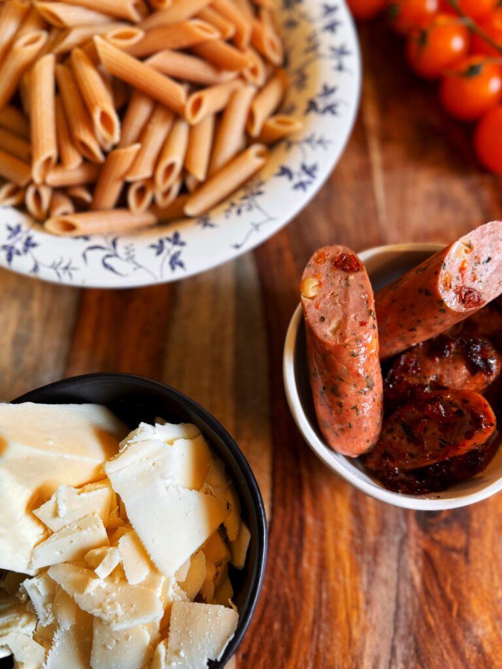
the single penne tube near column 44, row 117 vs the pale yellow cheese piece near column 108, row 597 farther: the single penne tube
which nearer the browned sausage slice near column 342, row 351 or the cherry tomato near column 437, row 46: the browned sausage slice
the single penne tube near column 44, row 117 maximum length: 0.047 metres
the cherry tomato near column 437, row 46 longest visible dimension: 0.030 metres
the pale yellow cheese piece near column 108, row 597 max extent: 0.037 metres
